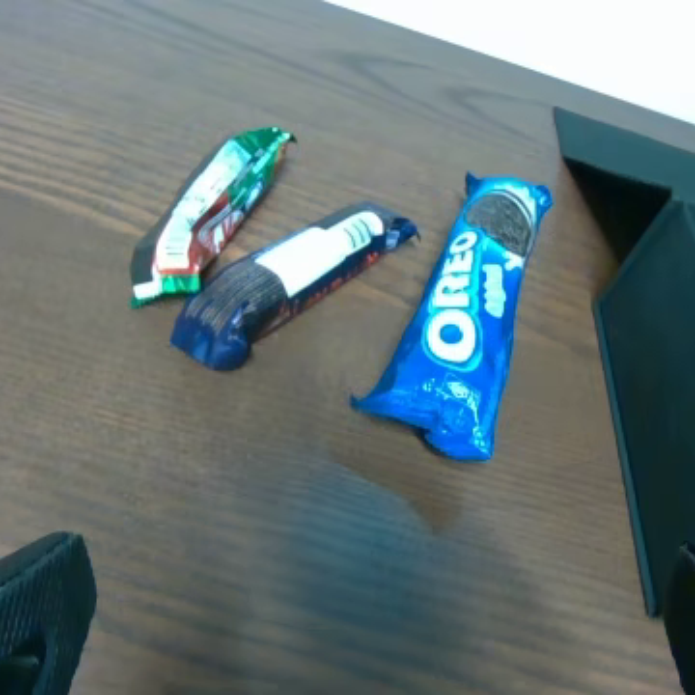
Q: Measure the gap from the fingertips to the green packet near (226, 184).
A: 9.6 inches
Q: Measure the gap from the fingertips to the blue Oreo packet near (437, 392).
A: 6.2 inches
